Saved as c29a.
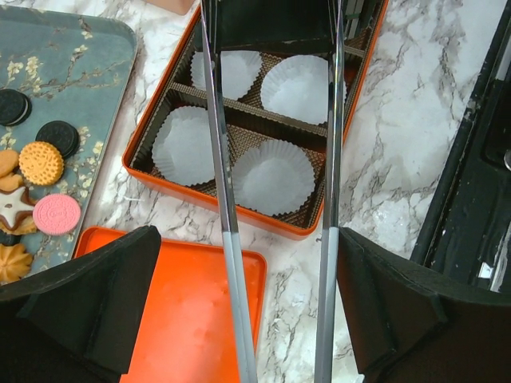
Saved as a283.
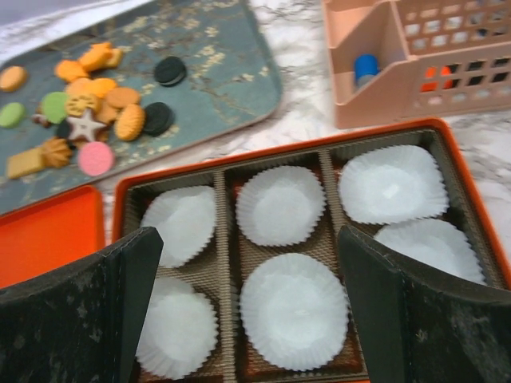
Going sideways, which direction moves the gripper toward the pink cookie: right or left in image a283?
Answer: Left
